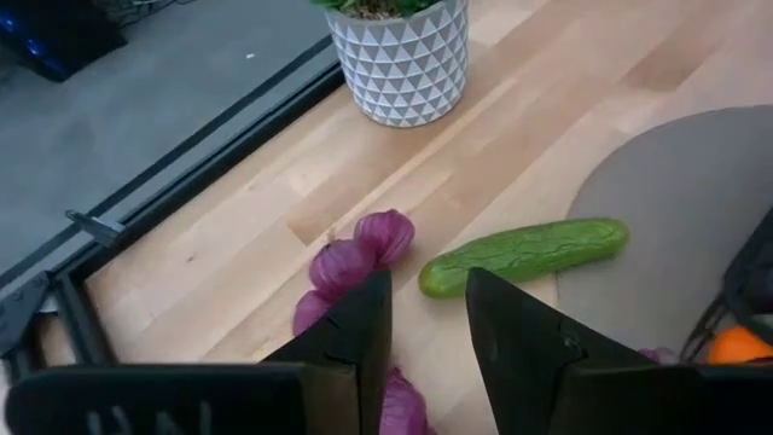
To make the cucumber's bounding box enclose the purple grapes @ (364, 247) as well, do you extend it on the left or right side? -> Left.
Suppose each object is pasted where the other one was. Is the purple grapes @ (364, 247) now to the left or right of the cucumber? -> Right.
